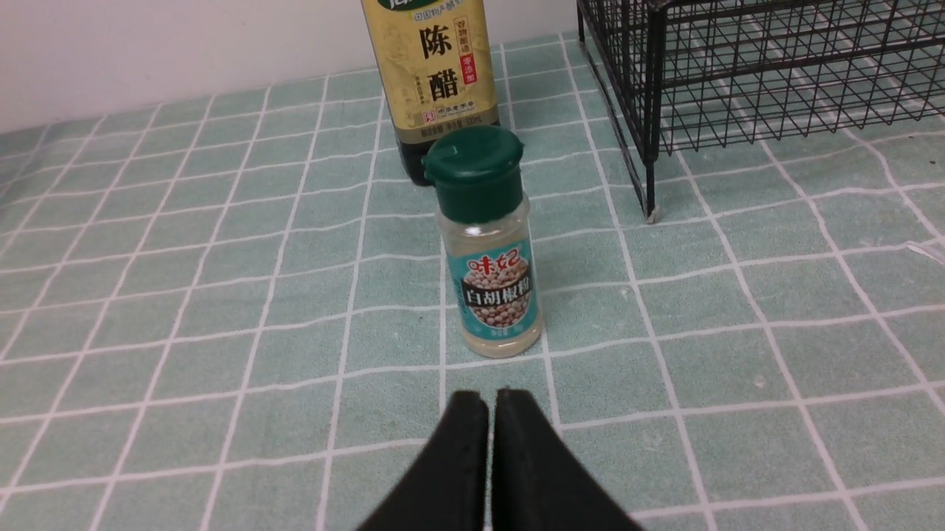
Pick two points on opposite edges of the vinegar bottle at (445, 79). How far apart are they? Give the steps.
Actual size ~ 6.4 cm
Edges: (384, 95), (493, 68)
Apparent size = sqrt((493 - 384)**2 + (95 - 68)**2) = 112 px
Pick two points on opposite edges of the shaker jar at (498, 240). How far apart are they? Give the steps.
Actual size ~ 3.5 cm
Edges: (444, 246), (530, 237)
Apparent size = sqrt((530 - 444)**2 + (246 - 237)**2) = 86 px
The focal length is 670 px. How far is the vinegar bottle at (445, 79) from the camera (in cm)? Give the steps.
Depth = focal length * actual size / apparent size = 670 * 6.4 / 112 = 38.3 cm
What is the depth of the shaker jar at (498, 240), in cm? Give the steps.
Depth = focal length * actual size / apparent size = 670 * 3.5 / 86 = 27.3 cm
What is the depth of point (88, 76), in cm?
55.4
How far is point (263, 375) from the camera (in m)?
0.319
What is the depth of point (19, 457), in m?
0.302
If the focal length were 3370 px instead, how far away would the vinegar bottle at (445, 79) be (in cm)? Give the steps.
Depth = focal length * actual size / apparent size = 3370 * 6.4 / 112 = 192.6 cm
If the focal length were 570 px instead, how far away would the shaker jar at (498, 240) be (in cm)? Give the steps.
Depth = focal length * actual size / apparent size = 570 * 3.5 / 86 = 23.2 cm
